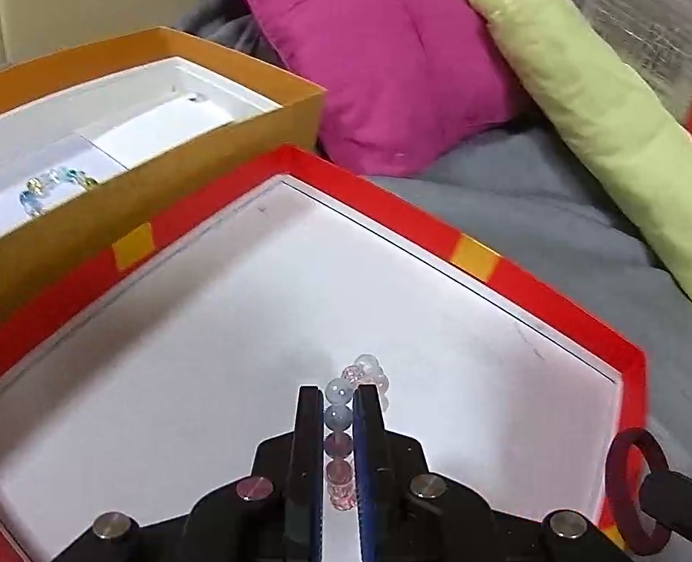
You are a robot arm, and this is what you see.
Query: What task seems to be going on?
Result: Moving beaded bracelets between boxes
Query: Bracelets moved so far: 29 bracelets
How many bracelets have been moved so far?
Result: So far, 29 bracelets have been moved.
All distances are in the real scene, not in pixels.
Query: I'd like to know the distance between the point at [599, 228] and the point at [524, 420].
Result: about 266 millimetres
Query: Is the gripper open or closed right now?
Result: The gripper is nearly closed, with its jaws on either side of some beads.
Query: please estimate depth for the point at [65, 344]
Result: about 185 millimetres
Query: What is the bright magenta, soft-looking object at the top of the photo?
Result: It is a cushion.
Query: is the green pillow at pixel [667, 188] behind the point at [46, 442] depth-wise
(yes/no)
Result: yes
Query: Is the red box at pixel [406, 211] nearer the camera than the magenta cushion at pixel [369, 24], or is it the reverse?
Result: the red box
